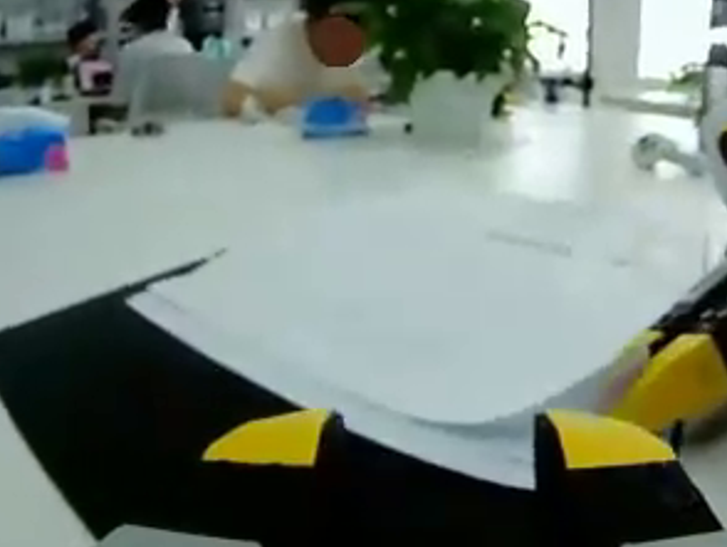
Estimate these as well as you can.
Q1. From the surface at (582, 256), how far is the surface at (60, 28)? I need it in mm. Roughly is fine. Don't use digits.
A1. Five thousand two hundred ninety-three millimetres.

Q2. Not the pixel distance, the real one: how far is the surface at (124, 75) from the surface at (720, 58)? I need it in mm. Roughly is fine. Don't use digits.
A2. Two thousand four hundred three millimetres.

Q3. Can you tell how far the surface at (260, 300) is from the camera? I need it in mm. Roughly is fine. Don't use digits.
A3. Three hundred eight millimetres.

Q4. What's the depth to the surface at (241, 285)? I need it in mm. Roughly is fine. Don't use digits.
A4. Three hundred twenty-eight millimetres.

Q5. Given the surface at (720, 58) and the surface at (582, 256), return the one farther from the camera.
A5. The surface at (720, 58).

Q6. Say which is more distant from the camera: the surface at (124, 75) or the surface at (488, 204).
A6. The surface at (124, 75).

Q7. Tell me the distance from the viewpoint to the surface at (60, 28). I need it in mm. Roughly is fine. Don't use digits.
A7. Four thousand twelve millimetres.

